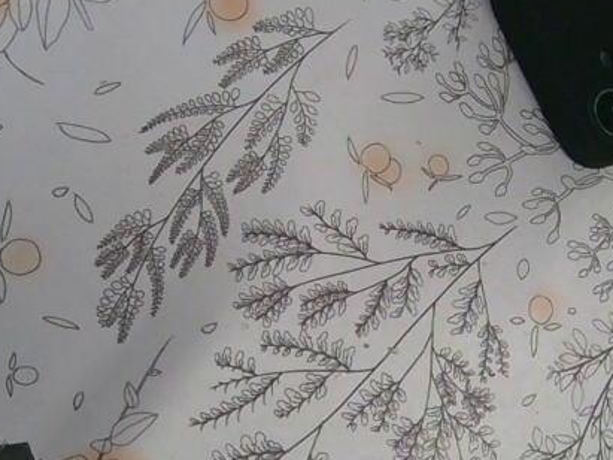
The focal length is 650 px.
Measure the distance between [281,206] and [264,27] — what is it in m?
0.052

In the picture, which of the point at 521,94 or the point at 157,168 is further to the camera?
the point at 521,94

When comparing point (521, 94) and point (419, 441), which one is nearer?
point (419, 441)

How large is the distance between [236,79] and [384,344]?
8.5 centimetres

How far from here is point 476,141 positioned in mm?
201

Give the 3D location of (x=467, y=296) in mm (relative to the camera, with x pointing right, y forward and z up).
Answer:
(48, 191, -20)

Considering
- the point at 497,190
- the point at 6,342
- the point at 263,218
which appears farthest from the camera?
the point at 497,190

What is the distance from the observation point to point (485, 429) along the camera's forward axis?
0.186m

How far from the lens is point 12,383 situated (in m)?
0.153

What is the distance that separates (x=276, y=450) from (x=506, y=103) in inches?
5.02

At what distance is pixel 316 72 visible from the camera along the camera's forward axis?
189mm

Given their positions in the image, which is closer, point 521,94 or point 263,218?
point 263,218

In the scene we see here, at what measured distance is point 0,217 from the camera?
0.520 feet

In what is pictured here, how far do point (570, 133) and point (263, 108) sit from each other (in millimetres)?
98

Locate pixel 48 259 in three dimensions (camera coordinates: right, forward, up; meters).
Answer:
(-0.063, 0.160, -0.007)

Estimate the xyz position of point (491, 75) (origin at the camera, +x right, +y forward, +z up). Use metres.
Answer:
(0.059, 0.206, 0.049)

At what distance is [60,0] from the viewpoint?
0.561ft

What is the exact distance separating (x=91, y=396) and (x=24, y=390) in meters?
0.015

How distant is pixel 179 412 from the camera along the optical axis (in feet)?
0.535

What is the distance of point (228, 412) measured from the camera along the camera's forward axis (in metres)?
0.166

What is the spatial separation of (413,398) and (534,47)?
116mm

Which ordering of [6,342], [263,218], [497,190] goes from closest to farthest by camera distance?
[6,342] → [263,218] → [497,190]

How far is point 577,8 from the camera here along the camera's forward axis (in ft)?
0.683
